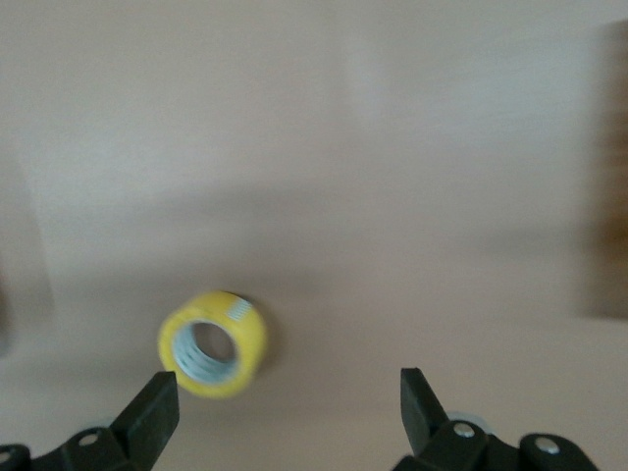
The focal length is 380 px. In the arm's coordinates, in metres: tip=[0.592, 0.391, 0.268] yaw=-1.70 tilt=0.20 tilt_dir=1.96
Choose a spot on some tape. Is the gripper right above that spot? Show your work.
Tape: at (213, 343)
Going straight down, the gripper lands at: (344, 243)
Gap right in the picture: about -0.145 m
Gap up in the picture: about -0.113 m
Picture right, in the arm's axes = (cos(yaw), sin(yaw)) = (cos(-1.70), sin(-1.70)) = (-0.129, -0.992)
Picture up, in the arm's axes = (-sin(yaw), cos(yaw)) = (0.992, -0.129)
Move = gap right * picture right + gap up * picture up = -0.145 * (-0.129, -0.992) + (-0.113) * (0.992, -0.129) = (-0.093, 0.158) m
Target = tip + move = (0.592, 0.391) + (-0.093, 0.158) = (0.499, 0.549) m
Distance to move = sqrt((-0.093)^2 + 0.158^2) = 0.183 m
Lined up (within 0.02 m)? 0.183 >= 0.02, so no
